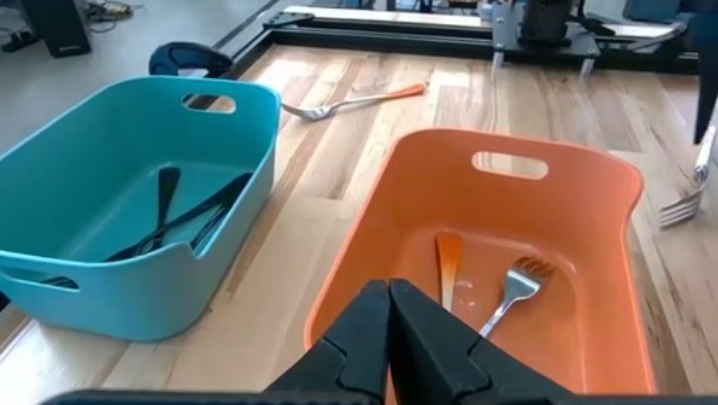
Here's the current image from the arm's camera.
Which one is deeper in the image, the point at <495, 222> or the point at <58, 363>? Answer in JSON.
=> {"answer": "point at <495, 222>"}
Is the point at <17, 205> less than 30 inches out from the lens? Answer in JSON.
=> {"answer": true}
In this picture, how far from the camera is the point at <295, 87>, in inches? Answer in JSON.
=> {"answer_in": 21.8}
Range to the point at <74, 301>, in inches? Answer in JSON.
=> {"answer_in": 9.4}
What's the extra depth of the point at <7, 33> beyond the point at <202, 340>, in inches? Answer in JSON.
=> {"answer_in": 120.2}
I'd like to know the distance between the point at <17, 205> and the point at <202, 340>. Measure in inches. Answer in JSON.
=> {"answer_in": 5.8}
